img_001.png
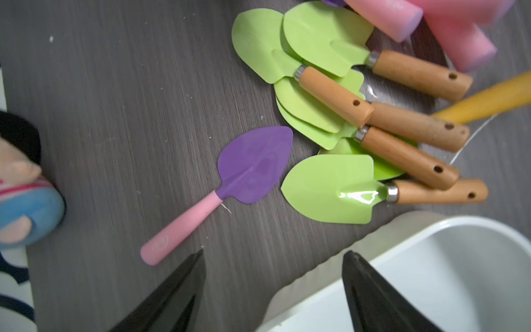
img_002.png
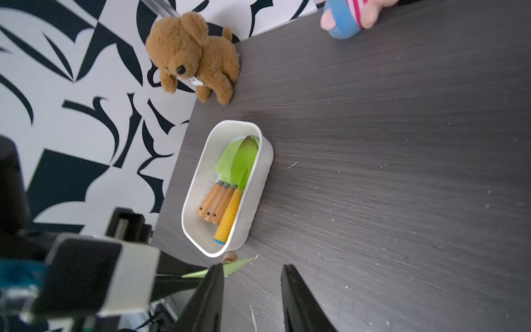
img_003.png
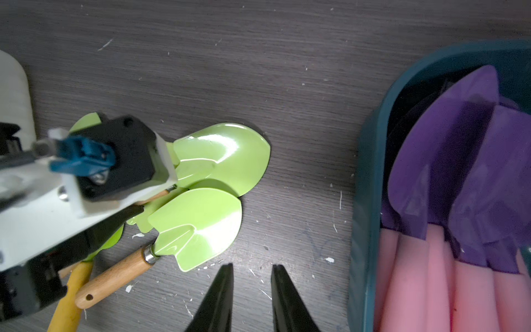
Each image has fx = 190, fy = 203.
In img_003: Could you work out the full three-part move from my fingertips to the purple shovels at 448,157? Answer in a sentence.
To land the fingertips on the purple shovels at 448,157, translate the gripper 13.3cm to the right, 3.6cm up and 5.6cm forward.
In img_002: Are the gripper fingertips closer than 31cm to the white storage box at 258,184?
yes
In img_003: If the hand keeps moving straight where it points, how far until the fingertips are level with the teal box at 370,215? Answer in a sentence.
Counting only the direction the gripper points, the teal box at 370,215 is ahead of the jaw tips by 2.9cm.
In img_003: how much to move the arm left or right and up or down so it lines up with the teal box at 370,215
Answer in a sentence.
In its own frame, the gripper should go toward the teal box at 370,215 by 7.1cm to the right and 1.1cm up.
